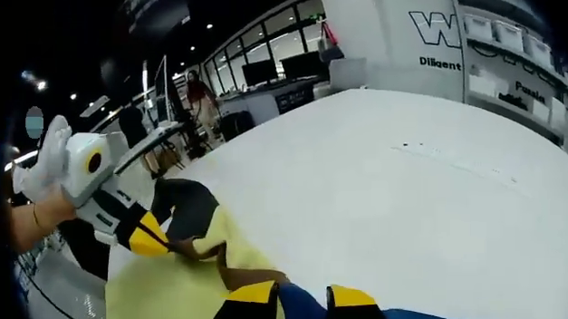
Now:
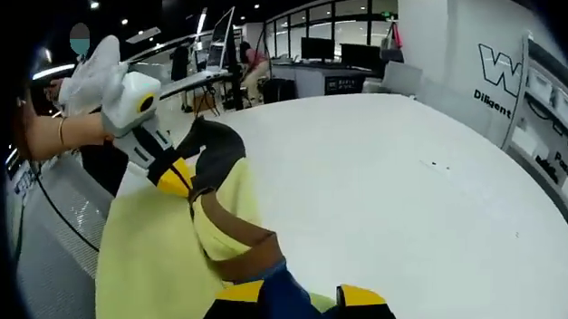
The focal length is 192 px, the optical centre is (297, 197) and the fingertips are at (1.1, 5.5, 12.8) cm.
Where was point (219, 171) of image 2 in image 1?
[199, 227]
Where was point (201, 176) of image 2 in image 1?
[181, 238]
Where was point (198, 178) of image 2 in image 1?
[179, 241]
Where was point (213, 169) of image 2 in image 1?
[191, 227]
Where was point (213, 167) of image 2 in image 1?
[190, 225]
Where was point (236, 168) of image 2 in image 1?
[216, 219]
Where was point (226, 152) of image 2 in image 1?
[199, 206]
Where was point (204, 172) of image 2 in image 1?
[182, 233]
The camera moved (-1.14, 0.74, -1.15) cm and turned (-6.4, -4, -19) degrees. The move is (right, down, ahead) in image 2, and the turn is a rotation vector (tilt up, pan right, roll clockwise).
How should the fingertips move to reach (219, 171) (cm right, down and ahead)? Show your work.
Same point in image 1: (199, 227)
Lens distortion: small
With the camera's turn undone = (199, 227) rotated by (6.4, 4, 19) degrees = (215, 175)
Disparity in x = 215 − 219 = -4 px, too small to triangulate
Depth ≈ 25.7 cm
Right of the camera ≈ -11.1 cm
Down from the camera ≈ -3.7 cm
From the fingertips = (right, down, depth) − fingertips = (-11.1, -3.7, 25.7) − (1.1, 5.5, 12.8) = (-12.2, -9.2, 12.9) cm
Would closing now pinch that exact spot? no
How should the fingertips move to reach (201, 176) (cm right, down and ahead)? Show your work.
Same point in image 1: (181, 238)
Lens distortion: too large to triangulate
Depth ≈ 25.4 cm
Right of the camera ≈ -14.0 cm
Down from the camera ≈ -3.1 cm
From the fingertips = (right, down, depth) − fingertips = (-14.0, -3.1, 25.4) − (1.1, 5.5, 12.8) = (-15.1, -8.6, 12.6) cm
Would closing now pinch that exact spot? no
